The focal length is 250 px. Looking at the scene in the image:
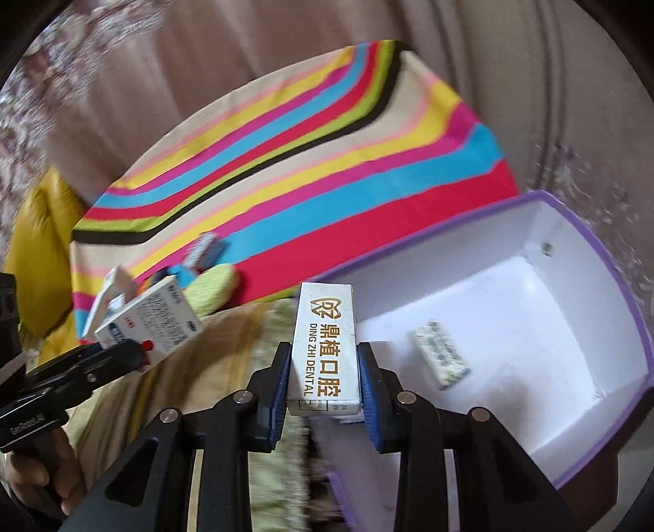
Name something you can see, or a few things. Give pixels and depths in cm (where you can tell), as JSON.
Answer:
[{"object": "purple-rimmed bin", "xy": [605, 253]}, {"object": "gold-lettered dental box", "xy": [325, 348], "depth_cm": 11.0}]

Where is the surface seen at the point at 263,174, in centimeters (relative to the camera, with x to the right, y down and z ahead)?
(-10.5, -19.3, 41.1)

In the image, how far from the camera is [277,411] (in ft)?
0.24

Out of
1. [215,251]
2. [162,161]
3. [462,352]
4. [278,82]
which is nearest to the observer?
[462,352]

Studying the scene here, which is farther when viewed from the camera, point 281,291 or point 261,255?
point 261,255

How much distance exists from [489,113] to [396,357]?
0.75m

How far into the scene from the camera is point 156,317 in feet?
0.41

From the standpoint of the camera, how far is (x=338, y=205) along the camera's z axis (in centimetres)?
28.6

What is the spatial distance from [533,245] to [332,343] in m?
0.30

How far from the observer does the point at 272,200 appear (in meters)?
0.34

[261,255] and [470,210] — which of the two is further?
[261,255]

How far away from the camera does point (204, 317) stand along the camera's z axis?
0.22 m

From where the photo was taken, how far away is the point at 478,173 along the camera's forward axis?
23.7 centimetres

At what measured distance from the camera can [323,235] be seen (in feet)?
0.87

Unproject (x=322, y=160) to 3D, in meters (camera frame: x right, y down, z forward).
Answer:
(0.000, -0.193, 0.365)

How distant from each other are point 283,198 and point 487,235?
264mm

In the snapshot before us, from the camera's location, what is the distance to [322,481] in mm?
129

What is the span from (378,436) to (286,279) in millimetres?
197
